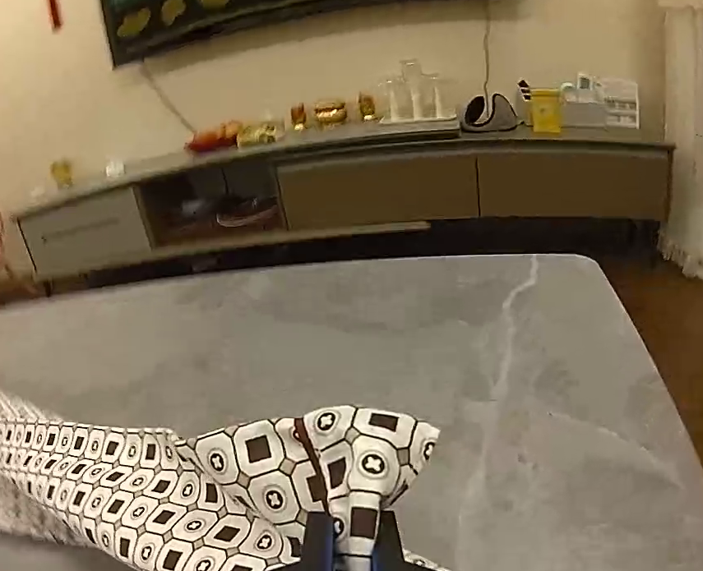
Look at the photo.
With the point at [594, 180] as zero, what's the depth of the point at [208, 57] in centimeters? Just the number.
36
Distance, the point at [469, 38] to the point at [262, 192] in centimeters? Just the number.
92
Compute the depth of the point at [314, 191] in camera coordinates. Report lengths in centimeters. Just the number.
158
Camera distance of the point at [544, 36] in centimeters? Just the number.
155
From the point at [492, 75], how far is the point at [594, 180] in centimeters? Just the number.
54
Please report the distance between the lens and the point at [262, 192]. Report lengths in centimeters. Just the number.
177
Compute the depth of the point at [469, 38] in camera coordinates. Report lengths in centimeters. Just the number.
161
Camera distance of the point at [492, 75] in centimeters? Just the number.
166
